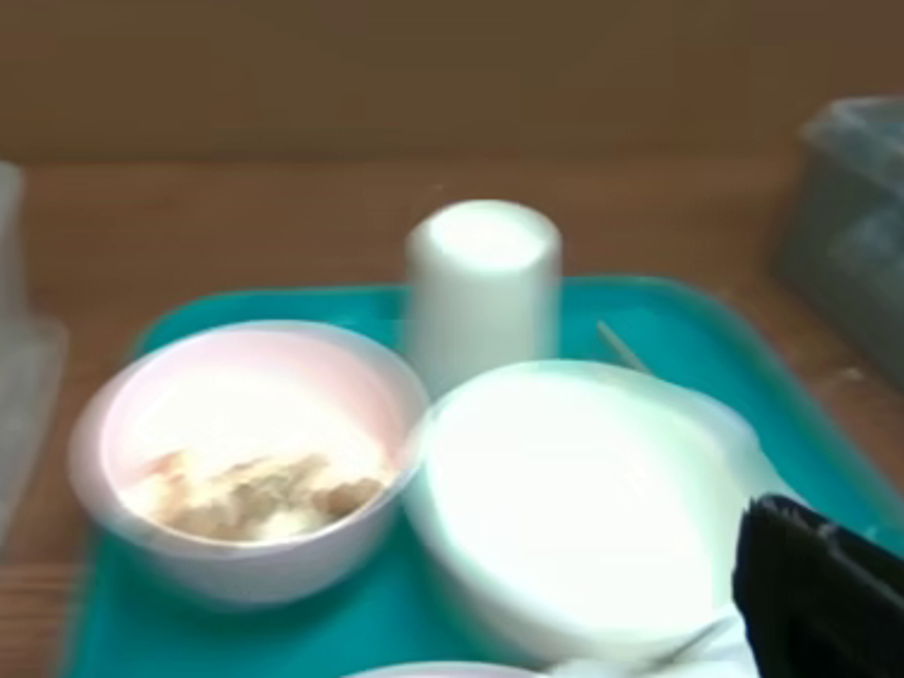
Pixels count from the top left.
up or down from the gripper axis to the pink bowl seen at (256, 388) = Down
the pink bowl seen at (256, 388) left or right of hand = Left
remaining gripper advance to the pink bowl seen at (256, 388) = 7.7 inches
